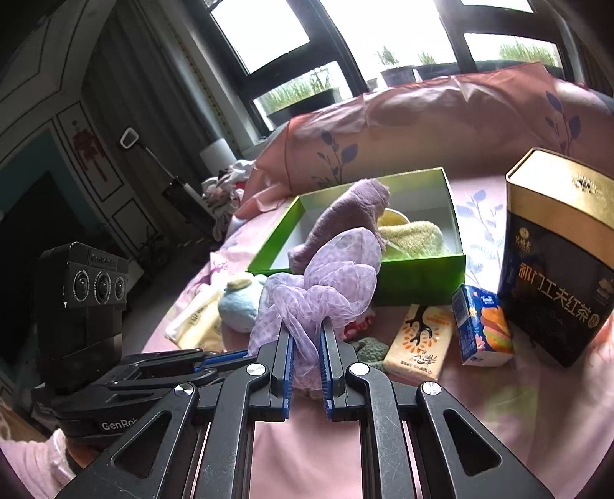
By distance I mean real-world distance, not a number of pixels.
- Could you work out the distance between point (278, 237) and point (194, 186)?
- I get 144.3 centimetres.
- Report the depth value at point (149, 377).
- 12.7 centimetres from the camera.
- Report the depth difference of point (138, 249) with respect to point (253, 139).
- Roughly 69.1 centimetres farther from the camera.
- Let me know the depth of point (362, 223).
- About 24.7 centimetres.
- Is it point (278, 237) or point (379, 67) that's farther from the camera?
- Point (379, 67) is farther.
